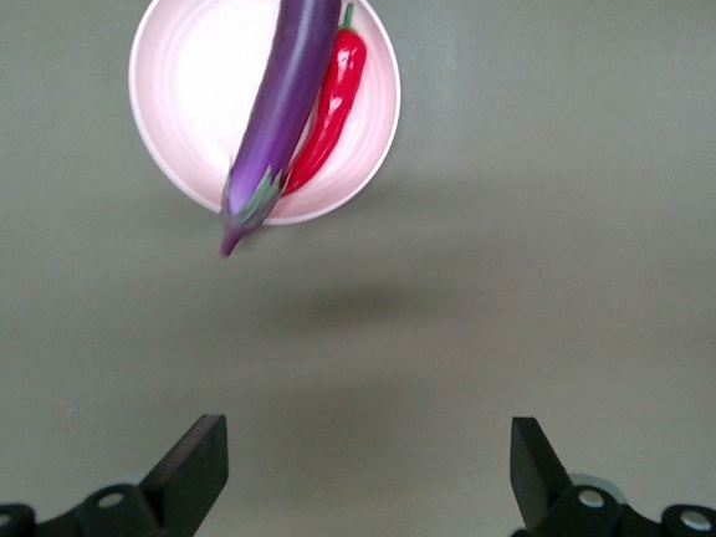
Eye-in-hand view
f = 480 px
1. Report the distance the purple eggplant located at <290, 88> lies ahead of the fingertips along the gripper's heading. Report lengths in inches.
6.9
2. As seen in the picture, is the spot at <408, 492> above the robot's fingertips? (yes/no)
no
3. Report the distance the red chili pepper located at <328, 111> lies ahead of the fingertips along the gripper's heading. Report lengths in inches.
8.5
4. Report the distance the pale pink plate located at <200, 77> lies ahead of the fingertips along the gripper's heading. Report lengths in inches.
8.6
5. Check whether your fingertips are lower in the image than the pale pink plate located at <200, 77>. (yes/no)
yes
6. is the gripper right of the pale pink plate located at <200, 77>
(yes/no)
yes
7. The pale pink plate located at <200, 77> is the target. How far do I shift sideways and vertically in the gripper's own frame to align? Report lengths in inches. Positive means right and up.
-5.7, 6.7
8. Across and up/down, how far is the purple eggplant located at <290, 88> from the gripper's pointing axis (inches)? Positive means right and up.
-2.6, 6.0
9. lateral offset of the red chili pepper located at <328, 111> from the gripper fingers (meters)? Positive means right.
-0.046
